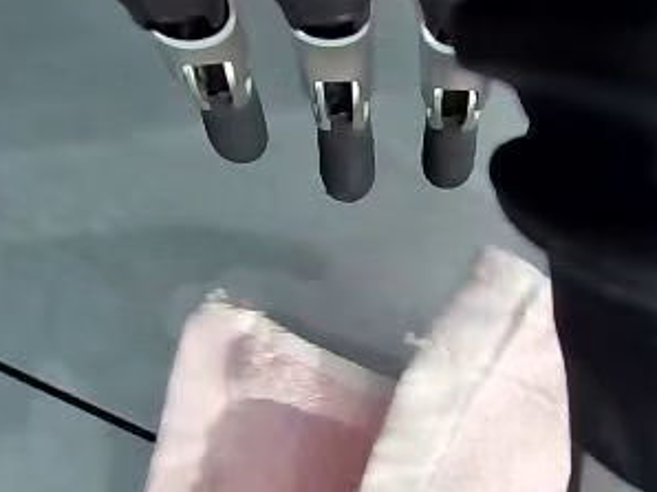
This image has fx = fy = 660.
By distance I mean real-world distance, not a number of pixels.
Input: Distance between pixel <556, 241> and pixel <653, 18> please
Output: Approximately 20mm.
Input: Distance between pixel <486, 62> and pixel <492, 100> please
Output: Approximately 161mm.
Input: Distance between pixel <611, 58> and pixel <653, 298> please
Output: Approximately 21mm.
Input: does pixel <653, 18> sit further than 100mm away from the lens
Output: Nope.
